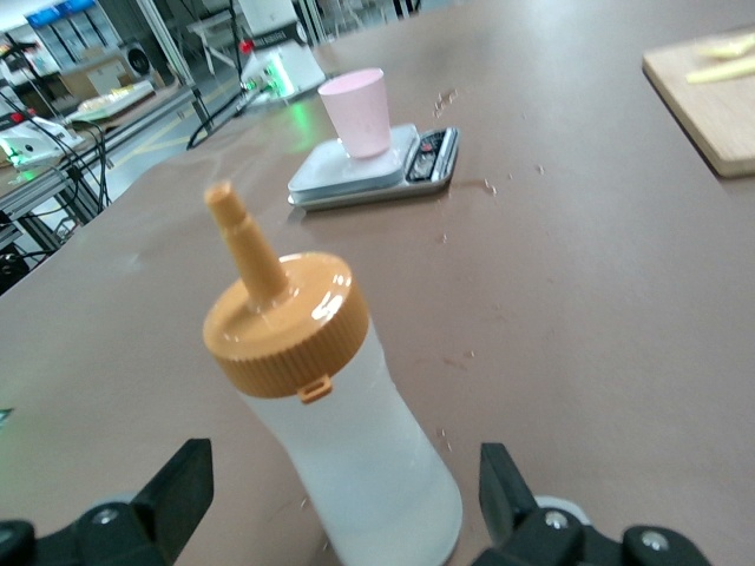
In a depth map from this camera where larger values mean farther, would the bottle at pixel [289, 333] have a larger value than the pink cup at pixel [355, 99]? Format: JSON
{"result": "no"}

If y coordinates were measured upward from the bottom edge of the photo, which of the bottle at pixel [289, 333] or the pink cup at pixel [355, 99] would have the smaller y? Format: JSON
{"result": "the bottle"}

